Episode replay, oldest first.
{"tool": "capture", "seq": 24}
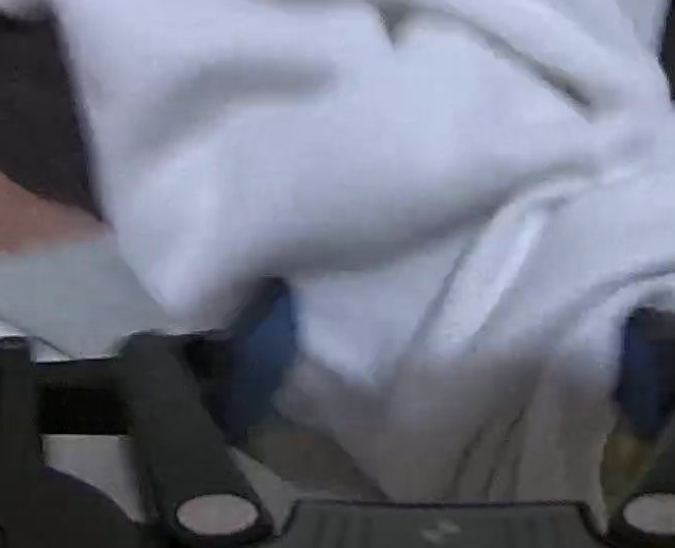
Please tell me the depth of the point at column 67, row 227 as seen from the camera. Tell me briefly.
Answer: About 0.212 metres from the camera.
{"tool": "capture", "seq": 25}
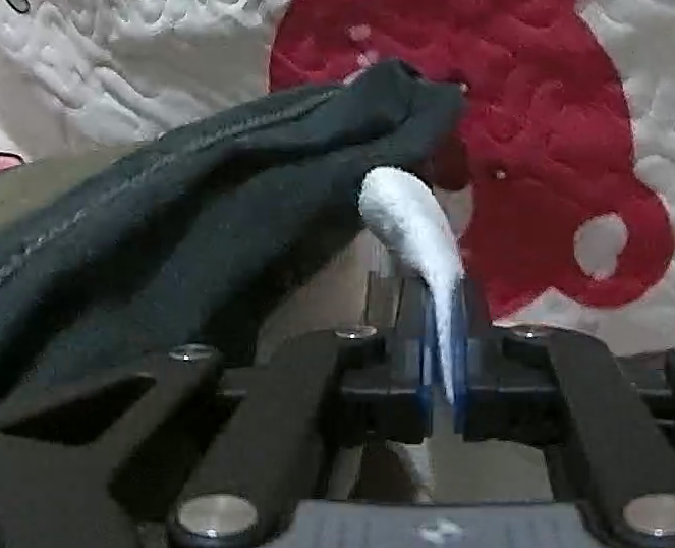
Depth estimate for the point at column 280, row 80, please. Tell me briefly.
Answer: Roughly 0.428 metres from the viewpoint.
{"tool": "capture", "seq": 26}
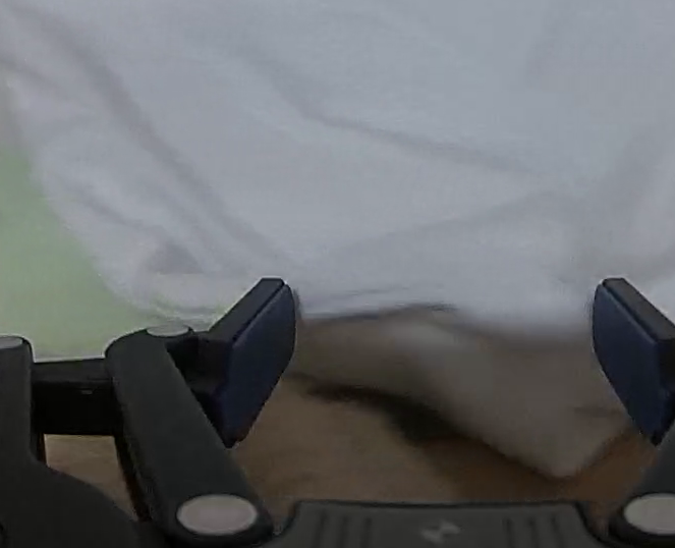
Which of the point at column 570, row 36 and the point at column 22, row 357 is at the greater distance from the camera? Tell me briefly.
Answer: The point at column 570, row 36 is more distant.
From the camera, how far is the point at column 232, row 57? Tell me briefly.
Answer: 0.249 metres or so.
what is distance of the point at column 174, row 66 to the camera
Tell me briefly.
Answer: I'd say 0.248 metres.
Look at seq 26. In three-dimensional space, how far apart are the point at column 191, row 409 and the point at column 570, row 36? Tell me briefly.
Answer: Best guess: 0.213 metres.
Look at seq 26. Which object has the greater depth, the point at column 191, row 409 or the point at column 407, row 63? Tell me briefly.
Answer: The farther one is the point at column 407, row 63.
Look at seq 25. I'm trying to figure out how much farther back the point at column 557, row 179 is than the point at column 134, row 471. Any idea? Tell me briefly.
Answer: Around 0.310 metres, I think.
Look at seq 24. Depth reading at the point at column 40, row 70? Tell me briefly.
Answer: The point at column 40, row 70 sits about 0.217 metres away.
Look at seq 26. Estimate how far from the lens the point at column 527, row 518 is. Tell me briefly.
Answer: Estimated at 0.066 metres.
